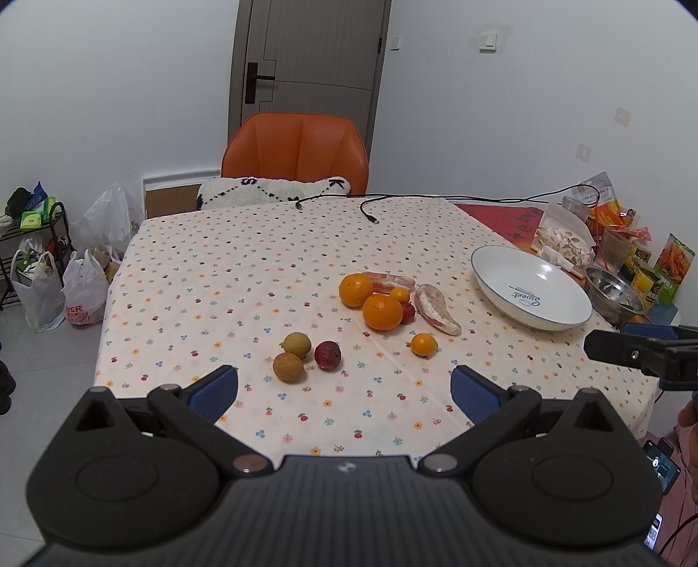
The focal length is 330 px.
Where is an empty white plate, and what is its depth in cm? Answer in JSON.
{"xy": [530, 286], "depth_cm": 46.4}
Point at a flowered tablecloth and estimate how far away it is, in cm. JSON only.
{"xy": [227, 284], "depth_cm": 38.5}
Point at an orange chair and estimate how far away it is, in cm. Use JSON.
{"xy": [295, 153], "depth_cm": 100.9}
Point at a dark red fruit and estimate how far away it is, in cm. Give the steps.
Pixel: (327, 353)
Edges: (322, 341), (333, 371)
Apparent size = sqrt((333 - 322)^2 + (371 - 341)^2) = 32 px
Physical size: about 2.9 cm
Distance from the camera = focal length * physical size / apparent size = 330 * 2.9 / 32 = 29.9 cm
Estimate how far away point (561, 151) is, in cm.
84.7
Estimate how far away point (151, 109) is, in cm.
124.0
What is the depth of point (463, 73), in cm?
112.5
